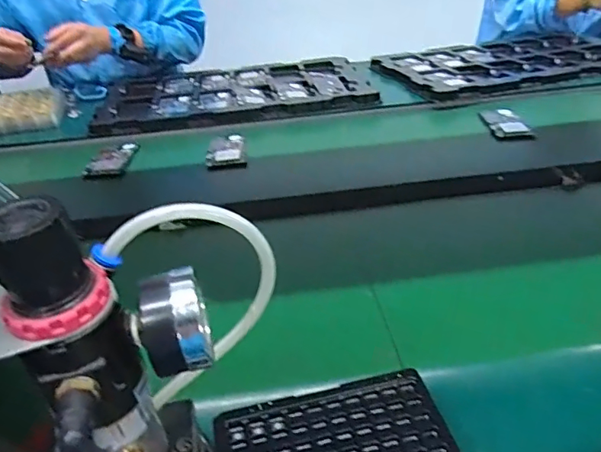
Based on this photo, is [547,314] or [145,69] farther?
[145,69]

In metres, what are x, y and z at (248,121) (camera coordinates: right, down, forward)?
(-0.099, -0.197, 0.992)

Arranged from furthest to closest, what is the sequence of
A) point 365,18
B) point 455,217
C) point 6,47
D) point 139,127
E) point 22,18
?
point 365,18 → point 22,18 → point 6,47 → point 139,127 → point 455,217

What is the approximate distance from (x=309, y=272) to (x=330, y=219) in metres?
0.084

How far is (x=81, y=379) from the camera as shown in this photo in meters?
0.186

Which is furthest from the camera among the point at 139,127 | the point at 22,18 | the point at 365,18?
the point at 365,18

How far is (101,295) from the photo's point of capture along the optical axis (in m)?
0.186

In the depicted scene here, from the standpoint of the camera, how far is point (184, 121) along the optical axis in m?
0.982

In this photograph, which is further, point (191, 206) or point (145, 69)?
point (145, 69)

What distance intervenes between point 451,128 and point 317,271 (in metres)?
0.372

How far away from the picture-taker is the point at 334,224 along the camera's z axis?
0.756 meters

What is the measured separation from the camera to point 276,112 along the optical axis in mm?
1011

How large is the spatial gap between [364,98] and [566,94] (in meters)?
0.387

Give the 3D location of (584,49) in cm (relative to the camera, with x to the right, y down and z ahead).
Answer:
(65.9, -41.0, 121.4)

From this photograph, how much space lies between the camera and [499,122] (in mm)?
921

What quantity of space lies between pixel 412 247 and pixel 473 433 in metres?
0.402

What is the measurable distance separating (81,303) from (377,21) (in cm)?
233.2

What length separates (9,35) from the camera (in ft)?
3.538

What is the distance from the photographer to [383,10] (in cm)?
226.2

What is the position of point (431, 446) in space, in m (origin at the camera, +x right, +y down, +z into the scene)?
(0.090, 0.152, 0.361)

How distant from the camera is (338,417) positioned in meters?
0.386

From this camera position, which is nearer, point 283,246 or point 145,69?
point 283,246

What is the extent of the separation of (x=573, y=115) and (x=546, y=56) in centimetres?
34.4
